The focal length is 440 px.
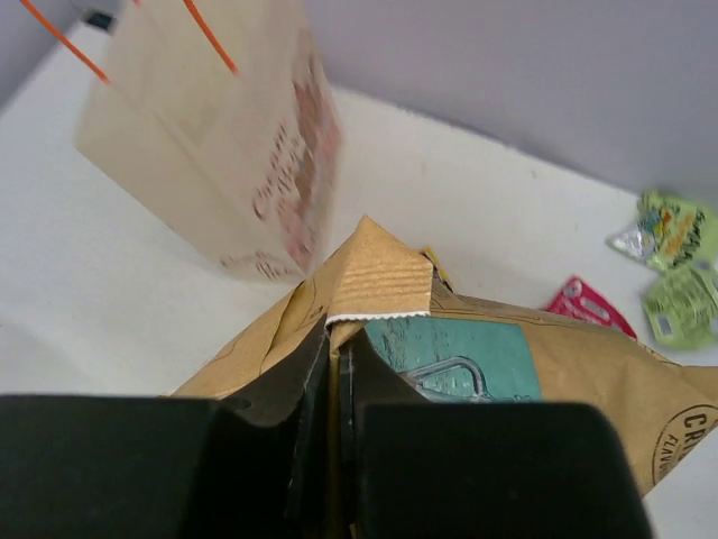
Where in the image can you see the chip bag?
[471, 359]

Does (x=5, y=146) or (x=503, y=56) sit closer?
(x=503, y=56)

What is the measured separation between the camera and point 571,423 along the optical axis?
0.03 m

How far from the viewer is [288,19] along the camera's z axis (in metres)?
0.36

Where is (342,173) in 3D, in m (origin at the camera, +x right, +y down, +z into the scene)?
(-0.022, -0.133, 0.571)

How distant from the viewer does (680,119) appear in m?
0.41

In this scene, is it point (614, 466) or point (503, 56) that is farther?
point (503, 56)

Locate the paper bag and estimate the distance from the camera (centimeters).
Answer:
[213,146], 29.6 centimeters

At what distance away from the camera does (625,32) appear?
0.36 meters

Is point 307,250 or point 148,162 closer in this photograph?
point 148,162

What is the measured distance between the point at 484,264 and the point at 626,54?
0.24 m

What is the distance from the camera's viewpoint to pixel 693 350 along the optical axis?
0.44 meters

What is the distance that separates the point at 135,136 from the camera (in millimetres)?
291

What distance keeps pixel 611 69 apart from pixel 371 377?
437 millimetres

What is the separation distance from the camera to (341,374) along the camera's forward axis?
0.10 metres

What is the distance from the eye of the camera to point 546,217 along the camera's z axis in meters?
0.51

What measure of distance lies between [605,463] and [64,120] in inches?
32.68

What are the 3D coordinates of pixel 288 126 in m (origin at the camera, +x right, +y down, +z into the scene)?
(-0.064, -0.136, 0.398)

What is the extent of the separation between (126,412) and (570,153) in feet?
1.87
